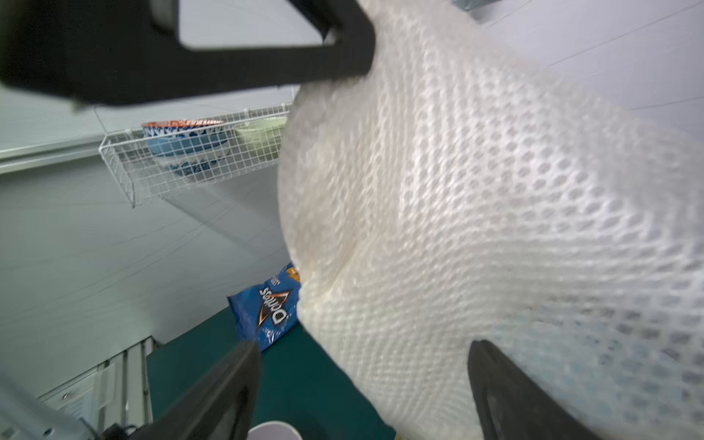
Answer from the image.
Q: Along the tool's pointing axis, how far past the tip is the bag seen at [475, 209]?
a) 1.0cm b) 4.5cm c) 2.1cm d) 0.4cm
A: c
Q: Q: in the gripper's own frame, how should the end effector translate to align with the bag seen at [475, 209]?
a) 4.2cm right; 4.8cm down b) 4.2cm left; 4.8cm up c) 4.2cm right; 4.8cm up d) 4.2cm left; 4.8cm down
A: c
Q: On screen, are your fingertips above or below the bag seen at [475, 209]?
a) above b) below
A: b
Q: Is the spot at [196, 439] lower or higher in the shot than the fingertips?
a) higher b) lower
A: b
